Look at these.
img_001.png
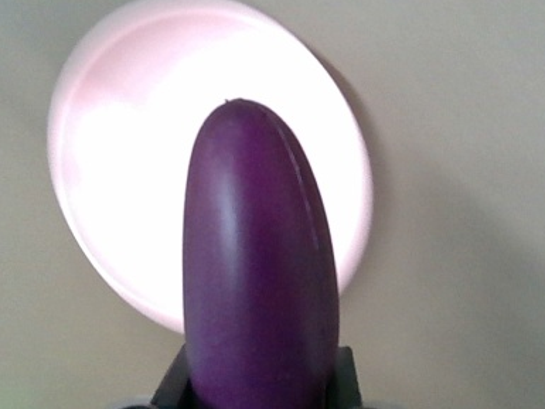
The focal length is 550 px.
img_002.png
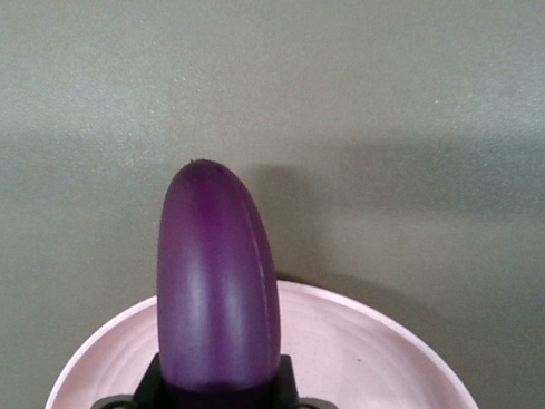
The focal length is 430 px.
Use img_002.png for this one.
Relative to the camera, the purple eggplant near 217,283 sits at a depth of 11.5 centimeters.
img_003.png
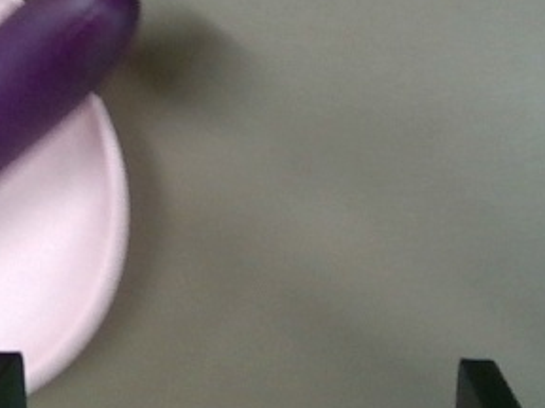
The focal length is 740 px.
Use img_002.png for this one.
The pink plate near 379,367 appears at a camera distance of 18.2 centimeters.
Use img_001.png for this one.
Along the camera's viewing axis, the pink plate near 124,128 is 34.9 centimeters out.
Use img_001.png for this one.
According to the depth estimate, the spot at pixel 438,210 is 30.7 centimeters from the camera.
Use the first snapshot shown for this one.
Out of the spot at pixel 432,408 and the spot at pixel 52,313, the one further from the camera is the spot at pixel 52,313.
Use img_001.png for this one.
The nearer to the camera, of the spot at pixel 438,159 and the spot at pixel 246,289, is the spot at pixel 246,289.
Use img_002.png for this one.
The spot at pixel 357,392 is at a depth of 18.6 centimeters.
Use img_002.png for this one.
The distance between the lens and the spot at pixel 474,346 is 18.7 centimeters.
